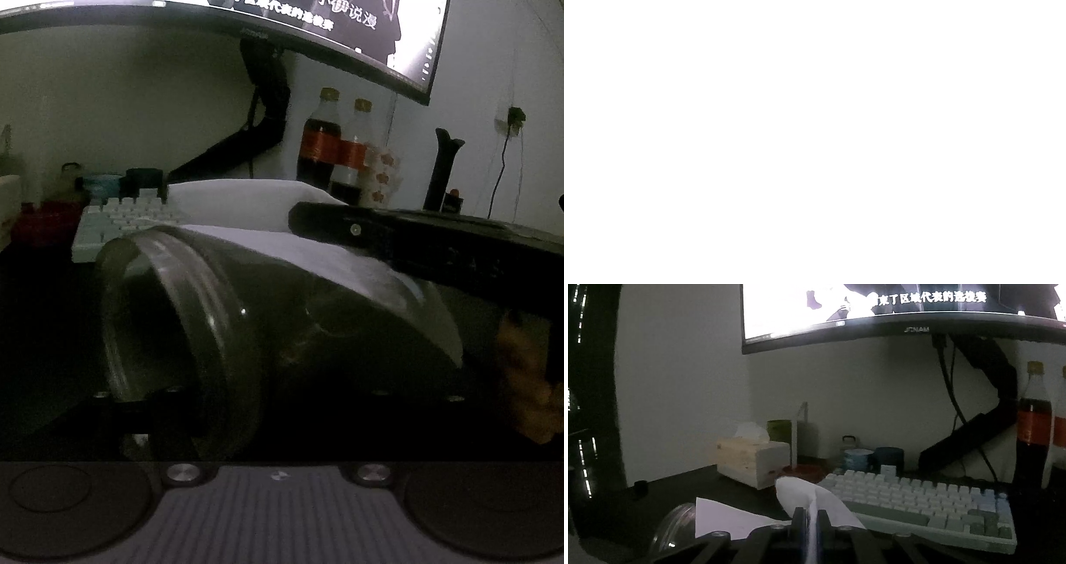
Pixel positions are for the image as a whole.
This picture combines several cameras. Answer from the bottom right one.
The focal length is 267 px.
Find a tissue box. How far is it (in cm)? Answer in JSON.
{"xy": [752, 463], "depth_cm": 47.3}
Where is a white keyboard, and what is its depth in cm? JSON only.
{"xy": [919, 506], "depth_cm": 33.1}
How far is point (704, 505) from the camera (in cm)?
15.9
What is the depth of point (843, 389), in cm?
64.9
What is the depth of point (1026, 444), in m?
0.307
